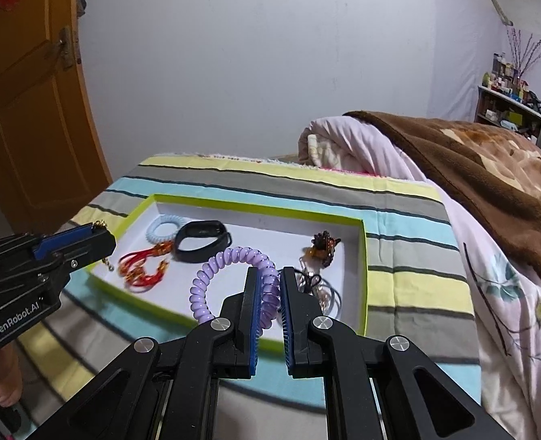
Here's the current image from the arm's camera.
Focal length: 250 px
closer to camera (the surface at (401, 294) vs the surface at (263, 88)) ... The surface at (401, 294).
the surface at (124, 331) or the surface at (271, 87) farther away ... The surface at (271, 87).
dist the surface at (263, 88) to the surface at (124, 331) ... 1257 millimeters.
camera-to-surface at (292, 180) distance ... 392 millimeters.
